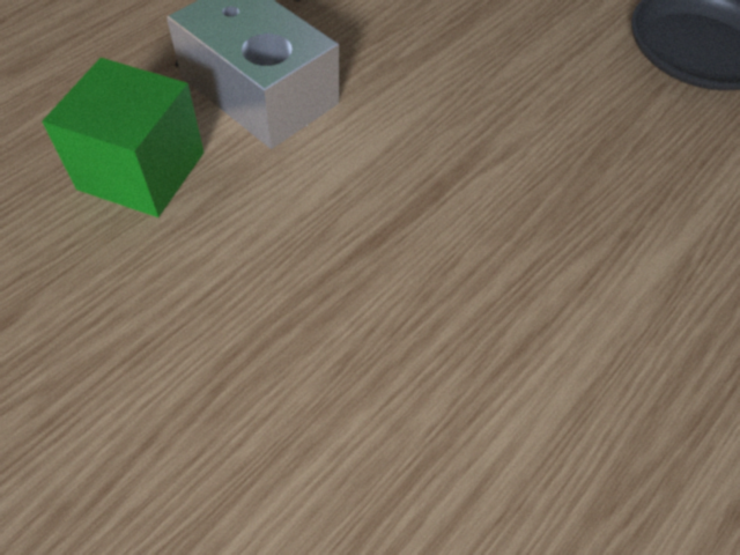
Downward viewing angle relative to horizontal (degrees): 57°
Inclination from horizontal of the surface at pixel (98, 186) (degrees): 90°
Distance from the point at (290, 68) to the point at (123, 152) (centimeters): 8 centimeters
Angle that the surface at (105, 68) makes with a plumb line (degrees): 90°
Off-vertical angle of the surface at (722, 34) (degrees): 90°
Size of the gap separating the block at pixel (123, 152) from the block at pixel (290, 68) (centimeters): 2 centimeters
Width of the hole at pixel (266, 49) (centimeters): 2 centimeters
